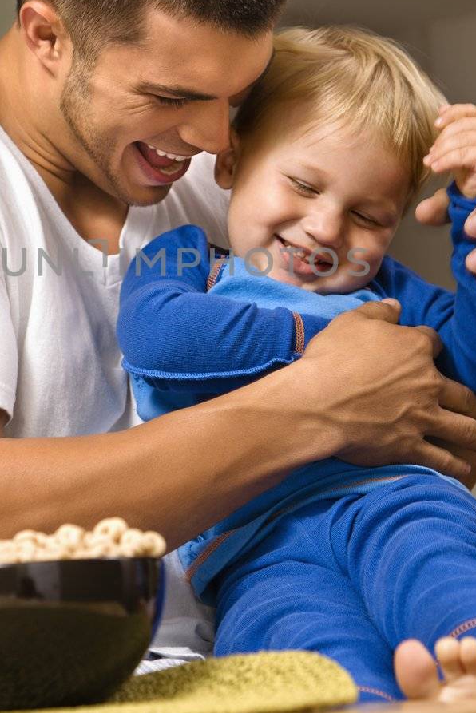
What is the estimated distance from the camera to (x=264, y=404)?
1269 millimetres

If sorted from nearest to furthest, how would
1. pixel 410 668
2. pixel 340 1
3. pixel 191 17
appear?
pixel 410 668 → pixel 191 17 → pixel 340 1

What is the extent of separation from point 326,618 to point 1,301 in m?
0.46

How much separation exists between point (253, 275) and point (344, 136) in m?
0.19

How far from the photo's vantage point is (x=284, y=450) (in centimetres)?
128

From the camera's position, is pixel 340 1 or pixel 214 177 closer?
pixel 214 177

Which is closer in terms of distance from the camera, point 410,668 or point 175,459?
point 410,668

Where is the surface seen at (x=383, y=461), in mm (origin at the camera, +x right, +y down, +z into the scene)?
(141, 102, 1388)

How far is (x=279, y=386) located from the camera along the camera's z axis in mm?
1284

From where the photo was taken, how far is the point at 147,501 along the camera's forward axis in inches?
47.9

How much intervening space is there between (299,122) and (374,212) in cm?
14

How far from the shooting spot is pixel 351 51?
1720 millimetres

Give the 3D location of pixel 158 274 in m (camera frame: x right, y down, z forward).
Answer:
(-0.09, -0.09, 1.54)

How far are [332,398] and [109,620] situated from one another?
618 mm

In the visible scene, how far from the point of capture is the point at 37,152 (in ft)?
5.42

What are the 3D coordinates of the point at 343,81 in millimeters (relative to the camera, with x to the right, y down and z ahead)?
(124, -322, 1641)

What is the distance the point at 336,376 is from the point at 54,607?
0.65 m

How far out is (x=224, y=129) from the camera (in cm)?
156

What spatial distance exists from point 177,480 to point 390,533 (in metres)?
0.19

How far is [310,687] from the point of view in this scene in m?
0.73

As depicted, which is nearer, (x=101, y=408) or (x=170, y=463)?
(x=170, y=463)

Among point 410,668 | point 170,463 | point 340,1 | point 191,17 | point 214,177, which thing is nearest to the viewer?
point 410,668

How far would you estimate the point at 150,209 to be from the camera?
5.78 feet
